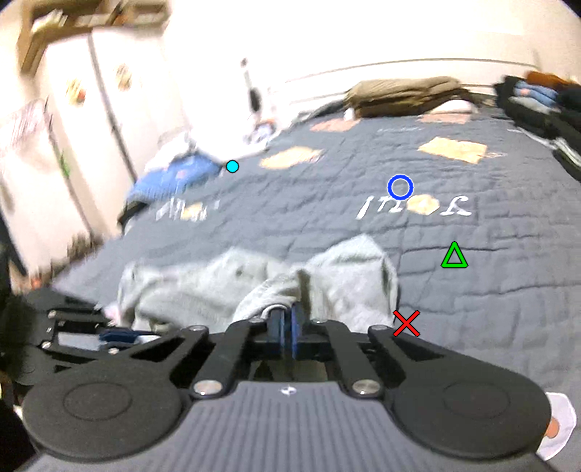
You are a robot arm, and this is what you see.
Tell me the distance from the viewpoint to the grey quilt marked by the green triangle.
12.0 in
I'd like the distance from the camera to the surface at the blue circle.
19.5 in
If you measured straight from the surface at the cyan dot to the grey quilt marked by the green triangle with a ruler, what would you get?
36.1 in
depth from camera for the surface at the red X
9.7 in
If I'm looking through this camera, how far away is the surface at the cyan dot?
41.0 in
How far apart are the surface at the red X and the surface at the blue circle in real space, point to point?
13.0 in
